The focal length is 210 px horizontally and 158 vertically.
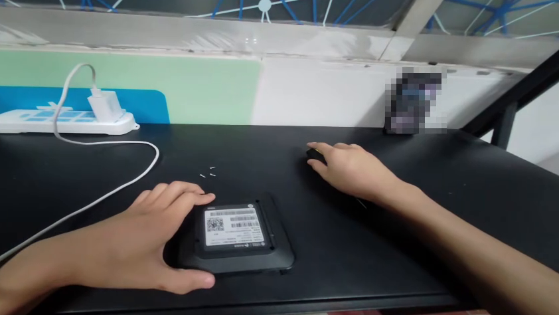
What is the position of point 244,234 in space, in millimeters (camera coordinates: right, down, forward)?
(-37, 103, 213)

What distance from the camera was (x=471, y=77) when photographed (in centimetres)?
51.3

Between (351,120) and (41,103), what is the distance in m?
0.66

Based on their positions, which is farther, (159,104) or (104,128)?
(159,104)

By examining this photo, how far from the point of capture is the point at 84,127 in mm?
302

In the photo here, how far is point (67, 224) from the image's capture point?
0.18 m

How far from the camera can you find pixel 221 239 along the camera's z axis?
203mm

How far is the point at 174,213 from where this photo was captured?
0.18 metres

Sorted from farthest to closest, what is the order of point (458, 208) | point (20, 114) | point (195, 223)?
point (458, 208) → point (20, 114) → point (195, 223)

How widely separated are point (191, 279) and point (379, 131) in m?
0.53

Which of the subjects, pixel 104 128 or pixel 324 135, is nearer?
pixel 104 128

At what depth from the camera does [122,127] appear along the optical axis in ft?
1.11

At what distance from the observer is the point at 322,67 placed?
43.2cm

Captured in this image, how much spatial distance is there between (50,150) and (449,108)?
30.39 inches

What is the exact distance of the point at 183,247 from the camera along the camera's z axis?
18.7cm

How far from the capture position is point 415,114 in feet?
1.65

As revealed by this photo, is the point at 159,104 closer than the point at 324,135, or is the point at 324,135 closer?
the point at 159,104

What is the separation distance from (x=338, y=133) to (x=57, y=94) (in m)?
0.61

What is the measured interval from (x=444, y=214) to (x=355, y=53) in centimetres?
41.8

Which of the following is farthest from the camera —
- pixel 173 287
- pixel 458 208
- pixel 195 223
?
pixel 458 208

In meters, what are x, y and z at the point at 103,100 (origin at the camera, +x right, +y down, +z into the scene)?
(-0.297, -0.131, 0.295)

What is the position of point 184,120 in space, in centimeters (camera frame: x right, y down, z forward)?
(-20.9, -10.9, 43.1)

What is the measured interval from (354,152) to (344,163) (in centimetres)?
2.9
